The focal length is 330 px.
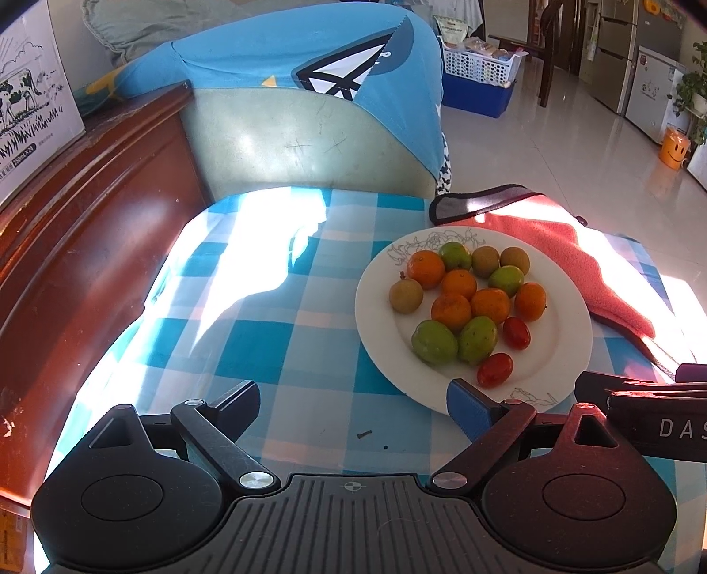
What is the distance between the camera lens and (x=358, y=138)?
0.34 m

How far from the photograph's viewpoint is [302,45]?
0.26 meters

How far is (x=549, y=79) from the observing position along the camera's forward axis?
148.7 centimetres

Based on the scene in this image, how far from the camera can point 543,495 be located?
50mm

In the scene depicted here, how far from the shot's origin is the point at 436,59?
0.27m

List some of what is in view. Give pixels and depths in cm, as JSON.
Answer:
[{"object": "white plate", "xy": [561, 353], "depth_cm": 22.1}, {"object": "blue checked tablecloth", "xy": [283, 309], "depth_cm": 28.5}]

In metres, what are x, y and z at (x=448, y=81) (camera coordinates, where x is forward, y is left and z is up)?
(1.373, -0.484, 1.160)

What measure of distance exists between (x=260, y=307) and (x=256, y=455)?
0.13m

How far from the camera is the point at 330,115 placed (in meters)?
0.32

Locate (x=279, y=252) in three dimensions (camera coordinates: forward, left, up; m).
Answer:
(0.336, 0.079, 0.055)

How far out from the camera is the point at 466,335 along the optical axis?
22.3cm

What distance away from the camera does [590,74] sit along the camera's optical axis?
2051 mm

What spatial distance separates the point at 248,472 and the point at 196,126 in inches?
16.71

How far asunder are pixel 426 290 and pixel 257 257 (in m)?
0.18

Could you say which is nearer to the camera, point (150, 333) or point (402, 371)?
point (402, 371)

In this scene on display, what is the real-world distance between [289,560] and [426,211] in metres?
0.37

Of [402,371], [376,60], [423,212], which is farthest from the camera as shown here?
[423,212]

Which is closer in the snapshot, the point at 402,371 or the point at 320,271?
the point at 402,371
